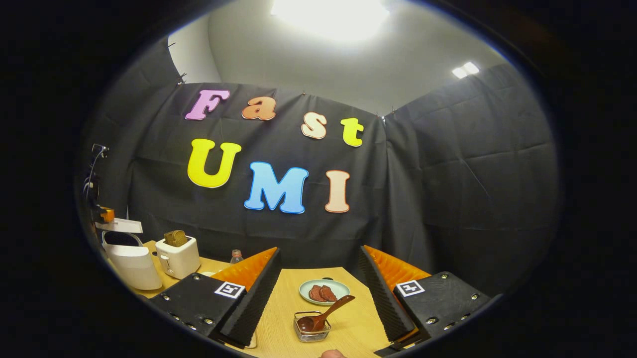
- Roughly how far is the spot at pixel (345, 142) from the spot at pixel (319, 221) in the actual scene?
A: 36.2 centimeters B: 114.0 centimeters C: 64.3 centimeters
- C
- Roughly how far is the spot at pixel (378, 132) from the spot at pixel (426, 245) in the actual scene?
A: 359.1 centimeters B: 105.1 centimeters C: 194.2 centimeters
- B
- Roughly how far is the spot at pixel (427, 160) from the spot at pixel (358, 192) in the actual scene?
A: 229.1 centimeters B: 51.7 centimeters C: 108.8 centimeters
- B
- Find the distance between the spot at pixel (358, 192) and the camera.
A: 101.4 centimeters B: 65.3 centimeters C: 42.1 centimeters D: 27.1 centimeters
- A
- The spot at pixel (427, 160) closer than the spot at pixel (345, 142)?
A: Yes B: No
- A
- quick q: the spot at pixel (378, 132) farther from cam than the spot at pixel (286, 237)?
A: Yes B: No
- A
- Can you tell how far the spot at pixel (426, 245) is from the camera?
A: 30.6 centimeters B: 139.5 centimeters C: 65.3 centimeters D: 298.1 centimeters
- C
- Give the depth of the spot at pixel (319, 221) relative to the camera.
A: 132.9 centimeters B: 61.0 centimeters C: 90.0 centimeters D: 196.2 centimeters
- C
